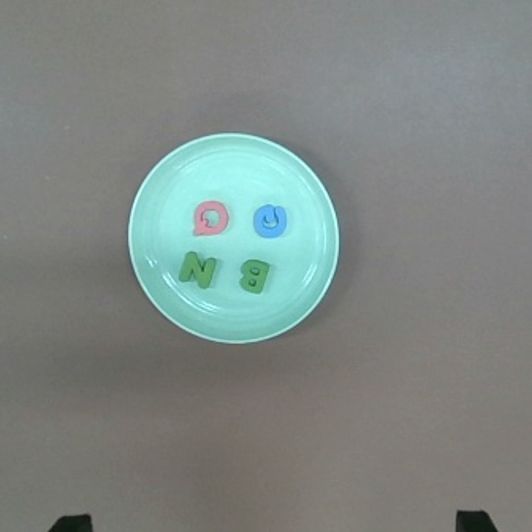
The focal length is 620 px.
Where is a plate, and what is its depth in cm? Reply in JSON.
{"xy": [233, 219], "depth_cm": 59.3}
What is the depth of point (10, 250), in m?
0.609
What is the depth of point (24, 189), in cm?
59.5
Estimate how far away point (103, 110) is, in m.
0.576
